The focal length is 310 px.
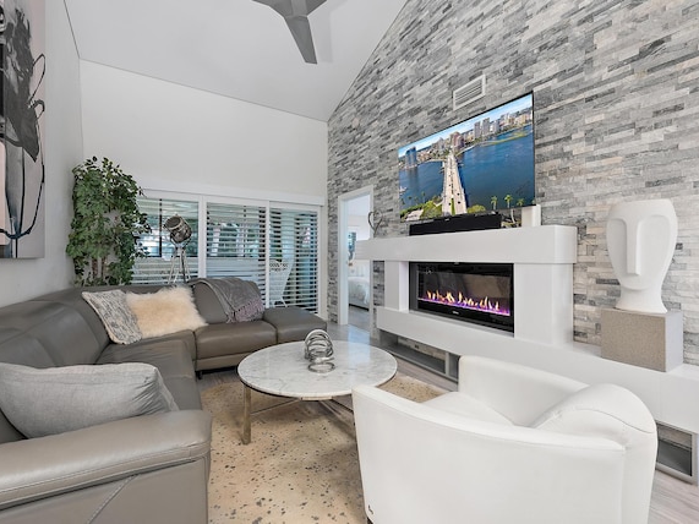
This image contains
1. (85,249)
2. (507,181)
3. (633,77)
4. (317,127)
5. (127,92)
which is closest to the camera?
(633,77)

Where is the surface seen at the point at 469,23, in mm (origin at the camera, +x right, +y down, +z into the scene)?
(1102, -2211, 2910)

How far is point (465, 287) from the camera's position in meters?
2.88

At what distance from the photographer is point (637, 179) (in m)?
1.93

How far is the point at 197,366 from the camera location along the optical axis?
2.55 m

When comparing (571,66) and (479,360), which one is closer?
(479,360)

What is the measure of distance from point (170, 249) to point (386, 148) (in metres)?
3.11

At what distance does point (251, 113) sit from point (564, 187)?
4.08 meters

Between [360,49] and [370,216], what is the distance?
2.21 m

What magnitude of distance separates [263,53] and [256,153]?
1281mm

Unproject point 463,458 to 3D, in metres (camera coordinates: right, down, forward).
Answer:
(0.31, 0.55, 0.87)

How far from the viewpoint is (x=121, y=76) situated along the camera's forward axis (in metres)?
3.66

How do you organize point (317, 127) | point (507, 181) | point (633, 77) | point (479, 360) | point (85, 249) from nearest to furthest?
1. point (479, 360)
2. point (633, 77)
3. point (507, 181)
4. point (85, 249)
5. point (317, 127)

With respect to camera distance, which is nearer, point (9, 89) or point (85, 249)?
point (9, 89)

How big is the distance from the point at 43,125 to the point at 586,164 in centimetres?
381

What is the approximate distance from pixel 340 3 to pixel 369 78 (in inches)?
39.2

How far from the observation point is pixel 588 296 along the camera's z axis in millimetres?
2169

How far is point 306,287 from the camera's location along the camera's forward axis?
506 cm

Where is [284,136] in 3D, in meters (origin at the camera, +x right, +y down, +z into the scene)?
(-1.04, -1.97, 4.80)

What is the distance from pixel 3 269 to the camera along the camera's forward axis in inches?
64.2

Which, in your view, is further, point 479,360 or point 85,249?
point 85,249

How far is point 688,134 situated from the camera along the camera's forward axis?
174 cm

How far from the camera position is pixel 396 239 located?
3294 mm
